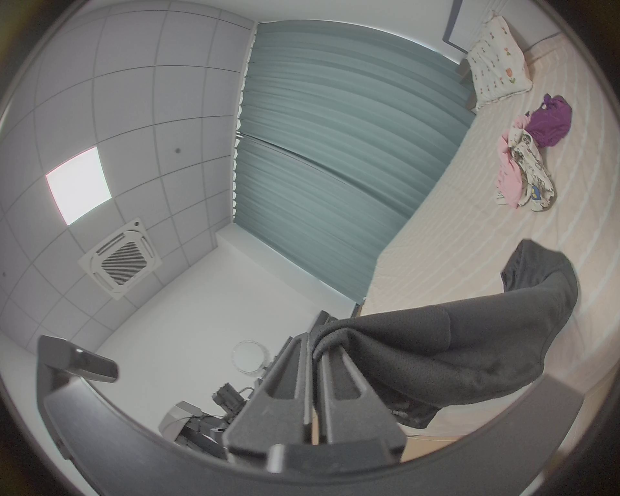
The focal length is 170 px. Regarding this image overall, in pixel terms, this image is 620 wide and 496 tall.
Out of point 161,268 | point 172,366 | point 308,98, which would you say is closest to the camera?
point 308,98

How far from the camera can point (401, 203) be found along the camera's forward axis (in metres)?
1.623

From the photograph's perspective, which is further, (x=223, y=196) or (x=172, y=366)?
(x=223, y=196)

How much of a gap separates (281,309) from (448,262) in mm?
2595

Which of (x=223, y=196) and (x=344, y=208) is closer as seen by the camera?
(x=344, y=208)

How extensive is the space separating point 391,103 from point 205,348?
146.80 inches

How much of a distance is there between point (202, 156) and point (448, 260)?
2704mm

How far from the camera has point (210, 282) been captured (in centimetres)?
267.2

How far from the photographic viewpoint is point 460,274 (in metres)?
0.446

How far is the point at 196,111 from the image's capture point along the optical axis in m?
1.363

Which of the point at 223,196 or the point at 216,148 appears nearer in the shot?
the point at 216,148

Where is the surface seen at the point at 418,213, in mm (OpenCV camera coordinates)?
(892, -282, 1202)

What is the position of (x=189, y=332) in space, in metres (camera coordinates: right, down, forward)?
(-1.842, 1.294, 2.060)

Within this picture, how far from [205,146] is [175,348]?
292.2 cm

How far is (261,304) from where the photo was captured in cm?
268.5

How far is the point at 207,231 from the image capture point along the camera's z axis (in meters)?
2.742

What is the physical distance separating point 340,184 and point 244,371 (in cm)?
278.0

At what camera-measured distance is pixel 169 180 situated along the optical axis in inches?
62.87

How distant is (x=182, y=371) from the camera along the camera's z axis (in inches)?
66.64

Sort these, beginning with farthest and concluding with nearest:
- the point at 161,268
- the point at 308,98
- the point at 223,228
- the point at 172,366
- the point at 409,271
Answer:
the point at 223,228 → the point at 161,268 → the point at 172,366 → the point at 308,98 → the point at 409,271

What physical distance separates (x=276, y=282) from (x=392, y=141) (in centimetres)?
255.1

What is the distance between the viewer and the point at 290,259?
3.011 meters

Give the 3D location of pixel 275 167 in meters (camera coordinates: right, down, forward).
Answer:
(-0.459, -1.098, 2.111)
